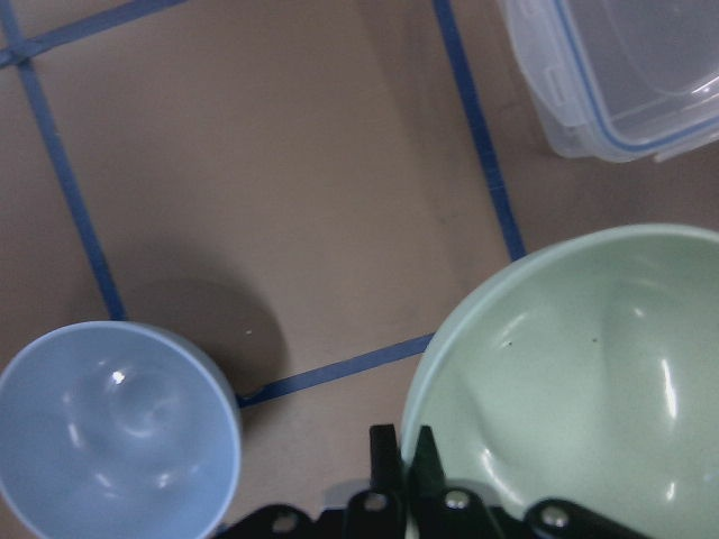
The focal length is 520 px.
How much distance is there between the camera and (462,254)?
0.315 meters

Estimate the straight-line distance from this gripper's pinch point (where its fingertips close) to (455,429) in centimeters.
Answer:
3.3

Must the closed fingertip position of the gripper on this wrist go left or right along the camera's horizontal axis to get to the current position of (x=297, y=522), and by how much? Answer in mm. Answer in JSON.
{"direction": "left", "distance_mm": 25}

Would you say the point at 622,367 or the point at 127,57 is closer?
the point at 622,367

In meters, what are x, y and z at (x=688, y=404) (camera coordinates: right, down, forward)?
(0.115, 0.048, 0.183)

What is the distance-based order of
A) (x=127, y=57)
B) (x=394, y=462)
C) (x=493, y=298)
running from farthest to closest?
(x=127, y=57), (x=493, y=298), (x=394, y=462)

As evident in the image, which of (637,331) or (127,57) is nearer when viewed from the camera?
(637,331)

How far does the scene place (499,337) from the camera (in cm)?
18.4

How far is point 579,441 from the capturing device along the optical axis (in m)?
0.191

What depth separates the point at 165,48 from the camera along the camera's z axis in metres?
0.305

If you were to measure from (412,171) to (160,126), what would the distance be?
0.500 feet

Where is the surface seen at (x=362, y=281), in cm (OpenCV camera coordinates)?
(0.0, 0.7, 31.8)

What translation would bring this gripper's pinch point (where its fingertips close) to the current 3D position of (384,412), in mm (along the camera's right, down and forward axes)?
(3, 32, 167)

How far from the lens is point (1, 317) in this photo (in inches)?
12.90

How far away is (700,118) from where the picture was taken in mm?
232

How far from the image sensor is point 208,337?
32.5 centimetres

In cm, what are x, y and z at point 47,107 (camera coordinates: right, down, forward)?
(-18.8, -9.7, 31.1)

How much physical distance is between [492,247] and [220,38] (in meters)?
0.201

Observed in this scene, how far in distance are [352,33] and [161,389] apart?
0.799 feet

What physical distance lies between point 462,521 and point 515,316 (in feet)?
0.295

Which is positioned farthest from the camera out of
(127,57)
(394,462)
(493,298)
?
(127,57)

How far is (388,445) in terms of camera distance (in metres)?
0.143

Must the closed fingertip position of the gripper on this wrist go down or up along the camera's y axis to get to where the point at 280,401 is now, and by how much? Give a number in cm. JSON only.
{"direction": "down", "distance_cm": 2.5}

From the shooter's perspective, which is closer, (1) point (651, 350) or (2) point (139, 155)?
(1) point (651, 350)

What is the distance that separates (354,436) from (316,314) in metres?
0.081

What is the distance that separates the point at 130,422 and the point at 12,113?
202 millimetres

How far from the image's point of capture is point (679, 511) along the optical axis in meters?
0.183
